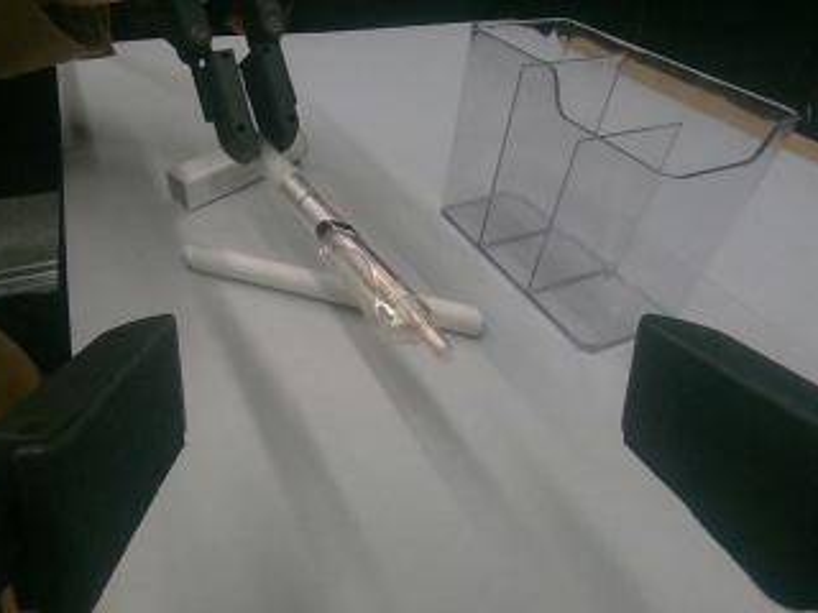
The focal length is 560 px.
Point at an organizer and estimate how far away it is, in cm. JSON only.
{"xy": [614, 154], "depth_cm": 20.1}
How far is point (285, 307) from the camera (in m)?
0.26
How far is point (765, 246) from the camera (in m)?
0.32
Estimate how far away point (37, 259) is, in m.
1.32
